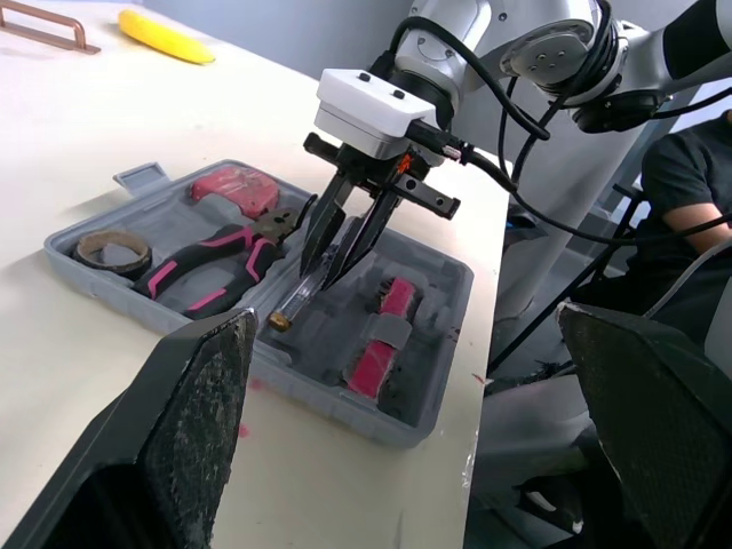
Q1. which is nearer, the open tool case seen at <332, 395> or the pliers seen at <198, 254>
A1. The open tool case.

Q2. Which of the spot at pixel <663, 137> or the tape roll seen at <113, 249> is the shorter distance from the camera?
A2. The tape roll seen at <113, 249>.

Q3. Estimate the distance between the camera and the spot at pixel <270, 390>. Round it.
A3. Approximately 22 centimeters.

